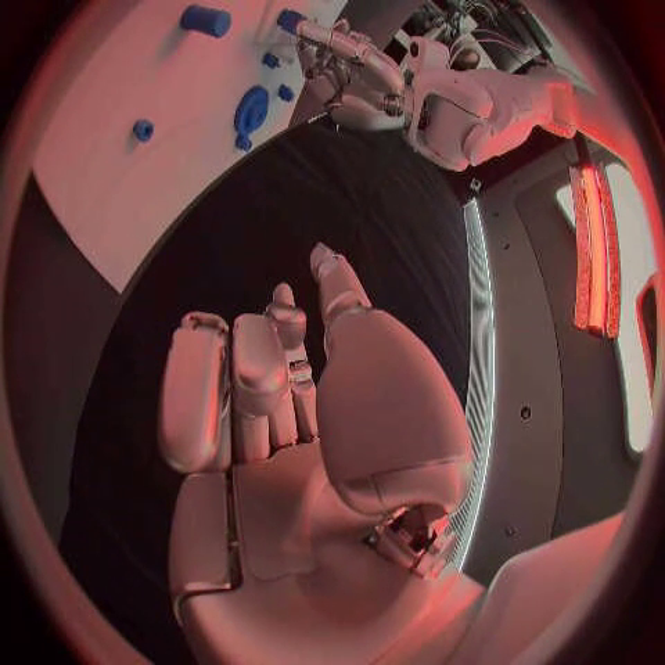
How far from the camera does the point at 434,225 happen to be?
1230mm

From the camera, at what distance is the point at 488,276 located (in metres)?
1.450

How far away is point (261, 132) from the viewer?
22.9 cm

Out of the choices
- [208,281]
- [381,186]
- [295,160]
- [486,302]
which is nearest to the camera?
[208,281]

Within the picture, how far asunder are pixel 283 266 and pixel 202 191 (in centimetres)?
42.9

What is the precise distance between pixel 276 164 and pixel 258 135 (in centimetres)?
55.1

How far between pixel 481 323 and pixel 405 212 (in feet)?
3.576

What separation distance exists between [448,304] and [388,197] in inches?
27.73

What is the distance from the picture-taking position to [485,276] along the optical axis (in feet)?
4.785

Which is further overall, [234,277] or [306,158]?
[306,158]

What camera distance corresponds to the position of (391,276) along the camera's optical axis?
0.875 meters

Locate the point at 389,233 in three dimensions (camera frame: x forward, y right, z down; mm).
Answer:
(924, 336, -430)

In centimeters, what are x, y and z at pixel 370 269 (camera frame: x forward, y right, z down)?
(81.2, 19.3, -22.8)

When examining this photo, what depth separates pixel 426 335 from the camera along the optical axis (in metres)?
0.951

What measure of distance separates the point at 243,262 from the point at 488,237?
2474 mm

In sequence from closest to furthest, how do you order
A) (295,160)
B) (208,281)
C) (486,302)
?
(208,281)
(295,160)
(486,302)

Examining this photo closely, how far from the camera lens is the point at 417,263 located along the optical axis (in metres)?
1.007

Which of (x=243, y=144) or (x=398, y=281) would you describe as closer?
(x=243, y=144)

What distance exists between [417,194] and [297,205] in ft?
3.485

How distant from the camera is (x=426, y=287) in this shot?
3.334ft

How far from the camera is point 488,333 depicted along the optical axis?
1.330 m

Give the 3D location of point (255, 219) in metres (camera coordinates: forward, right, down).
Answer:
(0.592, -0.260, -0.324)

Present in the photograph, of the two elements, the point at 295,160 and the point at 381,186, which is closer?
the point at 295,160
